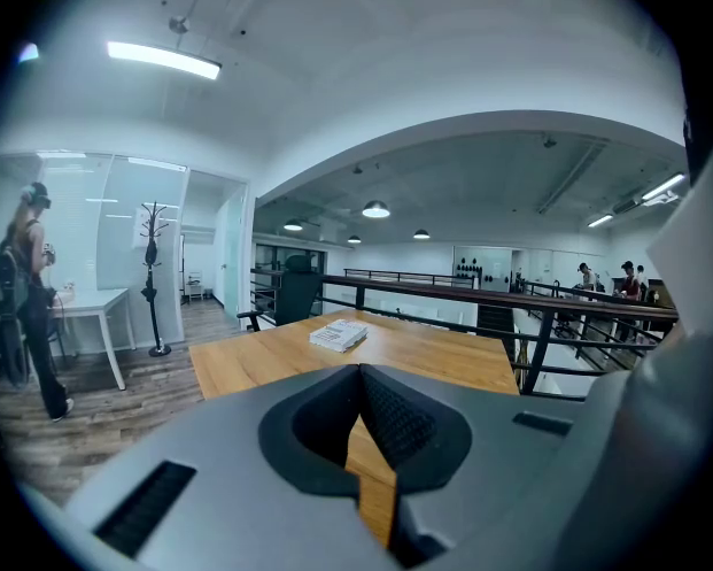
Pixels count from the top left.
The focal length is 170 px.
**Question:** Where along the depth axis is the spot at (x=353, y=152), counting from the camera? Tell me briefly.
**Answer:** The spot at (x=353, y=152) is at a depth of 146 cm.

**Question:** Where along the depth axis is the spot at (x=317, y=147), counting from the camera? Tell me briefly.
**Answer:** The spot at (x=317, y=147) is at a depth of 170 cm.

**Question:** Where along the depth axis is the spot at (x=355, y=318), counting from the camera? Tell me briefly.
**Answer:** The spot at (x=355, y=318) is at a depth of 113 cm.

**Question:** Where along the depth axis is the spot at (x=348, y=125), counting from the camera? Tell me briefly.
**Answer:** The spot at (x=348, y=125) is at a depth of 143 cm.

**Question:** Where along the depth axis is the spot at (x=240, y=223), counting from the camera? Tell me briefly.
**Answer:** The spot at (x=240, y=223) is at a depth of 255 cm.

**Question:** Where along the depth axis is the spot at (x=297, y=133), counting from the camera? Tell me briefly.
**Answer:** The spot at (x=297, y=133) is at a depth of 199 cm.

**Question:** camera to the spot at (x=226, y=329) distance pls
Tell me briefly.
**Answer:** From the lens, the spot at (x=226, y=329) is about 278 cm away.

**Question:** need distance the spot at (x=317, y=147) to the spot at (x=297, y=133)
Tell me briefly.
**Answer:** The distance from the spot at (x=317, y=147) to the spot at (x=297, y=133) is 77 cm.

